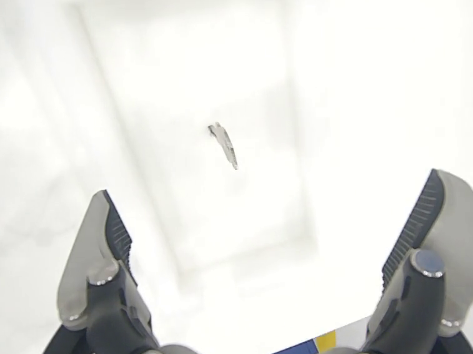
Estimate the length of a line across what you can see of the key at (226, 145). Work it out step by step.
Real size: about 3.7 cm
Edges: (213, 124), (237, 163)
Size in the image = sqrt((237 - 213)^2 + (163 - 124)^2) = 46 px
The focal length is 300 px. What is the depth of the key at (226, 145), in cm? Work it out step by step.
Distance = focal length * real size / size in the image = 300 * 3.7 / 46 = 24.1 cm
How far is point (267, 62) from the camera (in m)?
0.220
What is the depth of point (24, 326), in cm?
26.6
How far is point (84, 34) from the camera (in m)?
0.191
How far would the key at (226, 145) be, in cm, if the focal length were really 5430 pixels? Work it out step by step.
Distance = focal length * real size / size in the image = 5430 * 3.7 / 46 = 436.8 cm
